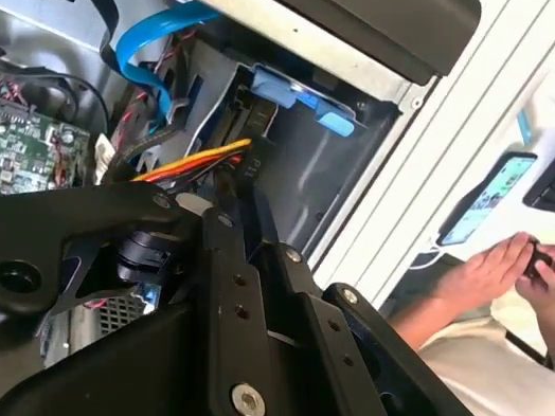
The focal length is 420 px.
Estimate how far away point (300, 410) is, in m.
0.074
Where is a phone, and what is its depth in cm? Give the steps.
Location: (490, 199)
Edge pixels: (443, 246), (522, 151)
Size in the image = √((522 − 443)² + (246 − 151)²) = 124 px
True size ≈ 16.7 cm
Distance from the camera = focal length × true size / size in the image = 420 × 16.7 / 124 = 56.6 cm
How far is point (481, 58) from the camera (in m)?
0.374
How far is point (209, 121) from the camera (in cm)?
16.6
